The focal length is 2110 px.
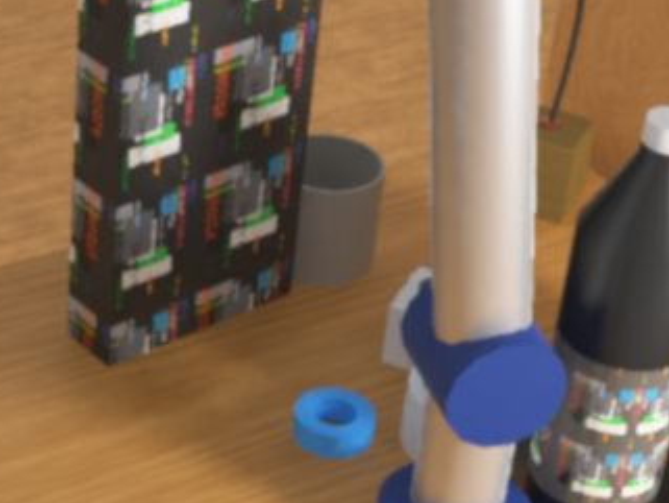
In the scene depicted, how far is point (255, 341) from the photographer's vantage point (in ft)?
5.244

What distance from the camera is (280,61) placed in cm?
152.1

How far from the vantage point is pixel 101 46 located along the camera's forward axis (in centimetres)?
142.9

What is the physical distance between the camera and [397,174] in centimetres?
182.9

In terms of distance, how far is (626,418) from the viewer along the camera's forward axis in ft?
4.470

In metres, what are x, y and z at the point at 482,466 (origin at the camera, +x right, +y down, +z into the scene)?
(0.094, 0.137, 1.352)

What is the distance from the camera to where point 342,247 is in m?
1.654

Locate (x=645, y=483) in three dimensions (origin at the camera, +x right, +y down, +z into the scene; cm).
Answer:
(20.4, 15.2, 140.2)

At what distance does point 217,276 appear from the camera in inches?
62.44

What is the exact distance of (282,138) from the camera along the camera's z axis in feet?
5.127

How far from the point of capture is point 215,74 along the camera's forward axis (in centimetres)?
148.1

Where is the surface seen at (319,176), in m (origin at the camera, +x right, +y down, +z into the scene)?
(-0.012, -0.061, 1.718)
